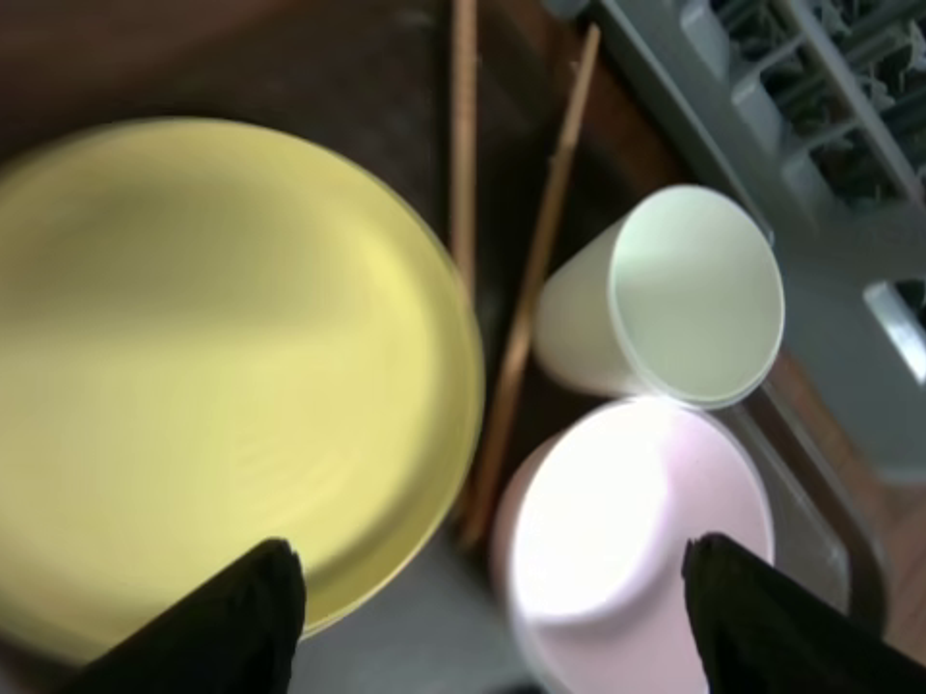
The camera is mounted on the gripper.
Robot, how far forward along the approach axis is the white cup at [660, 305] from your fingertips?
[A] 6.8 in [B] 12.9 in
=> A
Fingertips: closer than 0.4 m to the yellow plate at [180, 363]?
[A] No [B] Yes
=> B
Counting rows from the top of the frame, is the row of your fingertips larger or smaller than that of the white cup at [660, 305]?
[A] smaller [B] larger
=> B
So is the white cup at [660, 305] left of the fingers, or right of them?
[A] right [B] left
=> A
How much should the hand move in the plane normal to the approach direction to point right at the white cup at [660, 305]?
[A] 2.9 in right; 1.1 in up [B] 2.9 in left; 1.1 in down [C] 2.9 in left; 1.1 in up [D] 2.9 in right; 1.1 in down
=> D
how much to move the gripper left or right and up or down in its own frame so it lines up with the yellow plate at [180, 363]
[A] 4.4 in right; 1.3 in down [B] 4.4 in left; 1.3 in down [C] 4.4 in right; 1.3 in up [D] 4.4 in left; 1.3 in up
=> B
